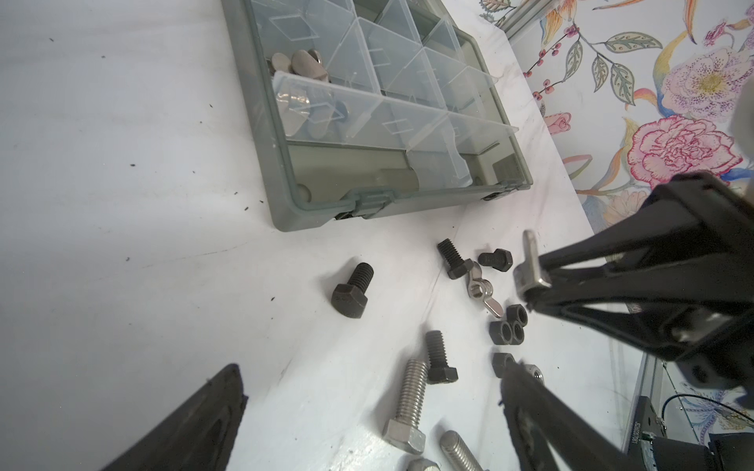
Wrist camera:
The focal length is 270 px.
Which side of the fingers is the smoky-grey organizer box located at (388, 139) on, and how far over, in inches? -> Right: 0.7 inches
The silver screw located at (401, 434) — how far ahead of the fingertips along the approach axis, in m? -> 0.027 meters
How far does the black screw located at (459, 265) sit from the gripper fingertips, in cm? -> 16.6 centimeters
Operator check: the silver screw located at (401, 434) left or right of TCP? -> Right
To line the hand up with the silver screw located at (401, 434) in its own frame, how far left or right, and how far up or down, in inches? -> Right: 0.7 inches, down: 3.3 inches
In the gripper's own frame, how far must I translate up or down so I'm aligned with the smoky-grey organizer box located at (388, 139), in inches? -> Up: 1.9 inches
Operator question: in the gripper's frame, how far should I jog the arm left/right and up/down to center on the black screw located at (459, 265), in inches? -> Right: 3.2 inches, down: 1.9 inches
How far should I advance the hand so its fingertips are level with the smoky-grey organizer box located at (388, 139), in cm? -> 18.0 centimeters
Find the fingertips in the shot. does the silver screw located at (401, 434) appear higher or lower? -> Lower
